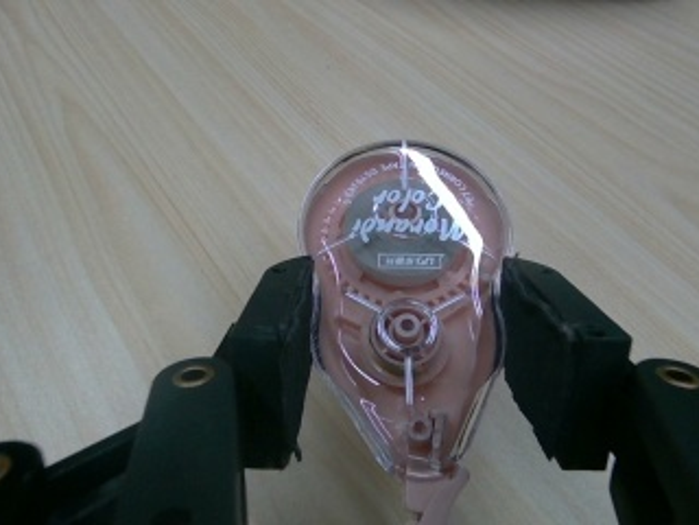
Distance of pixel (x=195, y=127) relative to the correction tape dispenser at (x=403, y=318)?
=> 15.3cm
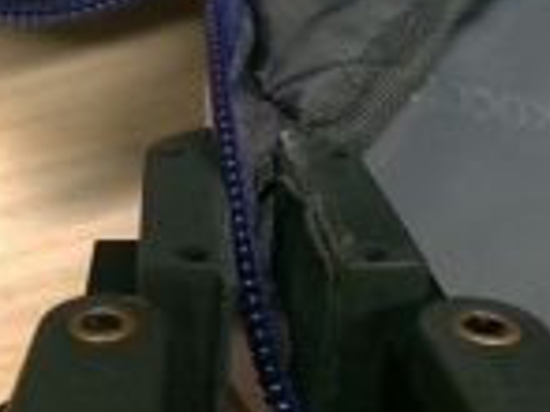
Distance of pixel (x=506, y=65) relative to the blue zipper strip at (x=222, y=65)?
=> 5.7cm
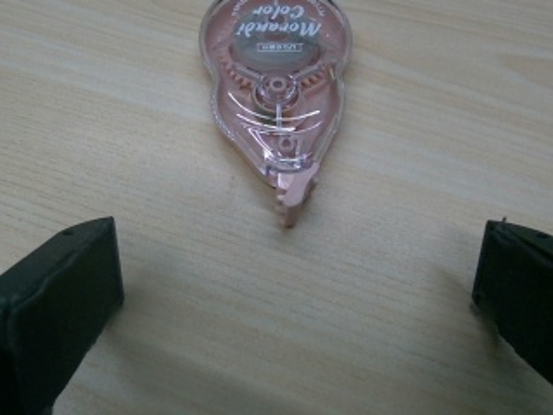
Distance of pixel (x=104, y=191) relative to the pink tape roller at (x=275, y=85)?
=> 6.2cm
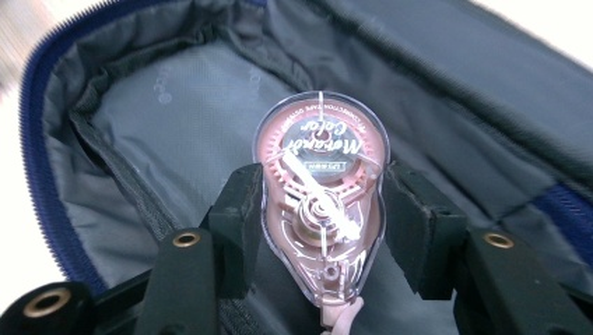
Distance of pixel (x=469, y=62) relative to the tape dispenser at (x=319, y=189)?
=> 8.9cm
